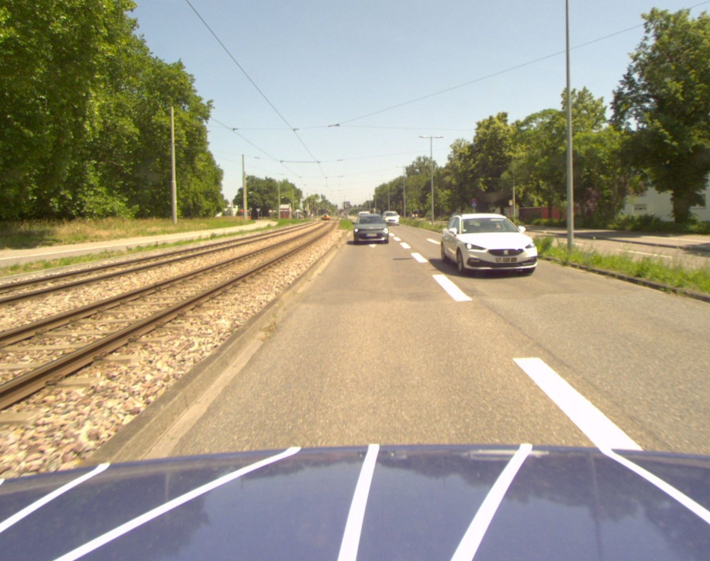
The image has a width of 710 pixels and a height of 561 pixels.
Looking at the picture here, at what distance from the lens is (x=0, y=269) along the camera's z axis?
12.4 meters

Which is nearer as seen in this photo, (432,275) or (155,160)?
(432,275)

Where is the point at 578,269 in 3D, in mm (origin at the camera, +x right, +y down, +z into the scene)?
(5044, -266, 9979)

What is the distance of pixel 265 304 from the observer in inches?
322

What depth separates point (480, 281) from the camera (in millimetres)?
9229

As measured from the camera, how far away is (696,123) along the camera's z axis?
75.5 ft

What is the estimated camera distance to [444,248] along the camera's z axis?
12.9 meters

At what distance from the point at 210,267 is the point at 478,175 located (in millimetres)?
60891

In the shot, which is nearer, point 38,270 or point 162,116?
point 38,270

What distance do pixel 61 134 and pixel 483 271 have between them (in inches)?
981

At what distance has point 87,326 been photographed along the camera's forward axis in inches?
278

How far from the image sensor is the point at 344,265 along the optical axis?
47.7 feet

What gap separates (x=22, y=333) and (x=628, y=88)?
104 feet

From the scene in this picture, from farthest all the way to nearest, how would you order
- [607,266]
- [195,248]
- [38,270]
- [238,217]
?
1. [238,217]
2. [195,248]
3. [38,270]
4. [607,266]

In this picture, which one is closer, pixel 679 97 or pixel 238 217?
pixel 679 97

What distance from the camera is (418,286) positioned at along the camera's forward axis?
892 cm

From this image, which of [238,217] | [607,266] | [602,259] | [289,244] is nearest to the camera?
[607,266]

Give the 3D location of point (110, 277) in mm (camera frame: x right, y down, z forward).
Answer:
(-6450, -140, 12334)

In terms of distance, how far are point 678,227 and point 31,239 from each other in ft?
105

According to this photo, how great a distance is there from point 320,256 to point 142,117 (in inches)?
1305

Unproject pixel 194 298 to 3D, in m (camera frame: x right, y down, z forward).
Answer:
(-3.12, 0.30, 9.09)

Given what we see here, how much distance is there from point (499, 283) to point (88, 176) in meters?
37.3

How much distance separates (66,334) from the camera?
653 cm
